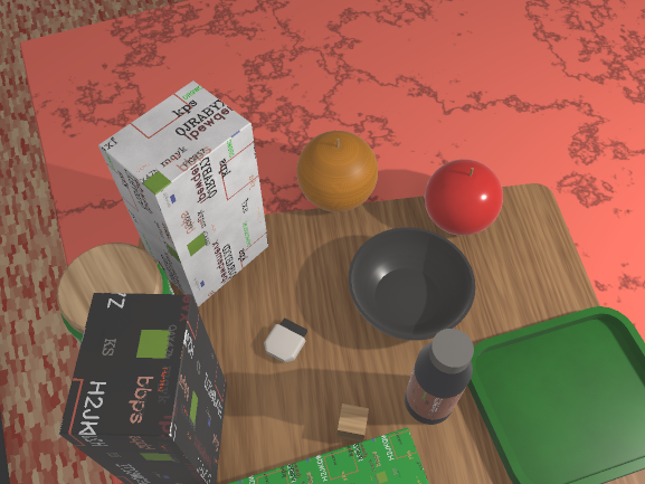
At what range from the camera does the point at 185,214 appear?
19.10 inches

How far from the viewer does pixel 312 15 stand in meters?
0.826

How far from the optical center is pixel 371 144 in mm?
705

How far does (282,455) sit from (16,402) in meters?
0.929

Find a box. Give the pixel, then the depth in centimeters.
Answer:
(191, 188), 47.2 centimeters

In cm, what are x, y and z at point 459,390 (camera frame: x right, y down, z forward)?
(10.4, 11.2, 46.8)

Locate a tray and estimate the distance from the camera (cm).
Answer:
(574, 402), 54.2 cm

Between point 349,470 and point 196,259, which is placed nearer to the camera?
point 349,470

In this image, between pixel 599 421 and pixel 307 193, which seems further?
pixel 307 193

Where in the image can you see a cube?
(352, 423)

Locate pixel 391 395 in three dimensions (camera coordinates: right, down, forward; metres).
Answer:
(0.061, 0.135, 0.549)

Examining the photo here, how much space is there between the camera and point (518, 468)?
1.641 ft

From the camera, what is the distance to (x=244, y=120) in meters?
0.481

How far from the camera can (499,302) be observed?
0.598 m

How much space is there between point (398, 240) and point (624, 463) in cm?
27.1

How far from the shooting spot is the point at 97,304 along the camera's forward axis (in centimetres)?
40.2

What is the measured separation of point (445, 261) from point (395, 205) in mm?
92

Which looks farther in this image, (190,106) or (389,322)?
(389,322)

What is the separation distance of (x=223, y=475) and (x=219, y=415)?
0.049 m

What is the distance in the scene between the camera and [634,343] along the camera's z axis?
0.562 m

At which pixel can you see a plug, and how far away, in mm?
[285,341], 565 mm
